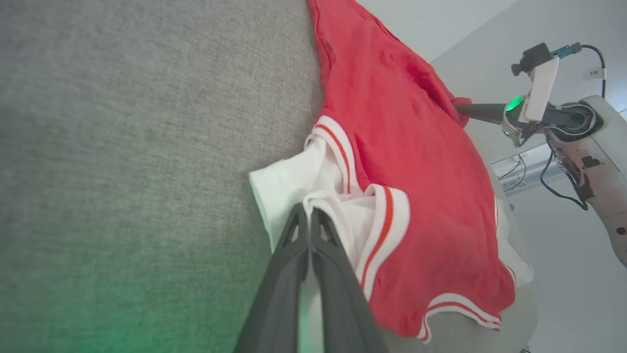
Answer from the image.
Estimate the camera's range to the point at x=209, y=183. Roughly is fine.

Along the camera's viewing axis, the point at x=209, y=183 is 10cm out.

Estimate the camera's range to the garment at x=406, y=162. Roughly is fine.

Along the camera's viewing axis, the garment at x=406, y=162 is 19cm out.

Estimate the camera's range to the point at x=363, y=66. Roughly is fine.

Along the camera's viewing axis, the point at x=363, y=66 is 19cm out.

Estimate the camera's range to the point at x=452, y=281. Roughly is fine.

Along the camera's viewing axis, the point at x=452, y=281 is 20cm out.

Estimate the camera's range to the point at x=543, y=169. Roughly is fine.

Along the camera's viewing axis, the point at x=543, y=169 is 111cm out.

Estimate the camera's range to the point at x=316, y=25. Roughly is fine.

Along the camera's viewing axis, the point at x=316, y=25 is 19cm out.

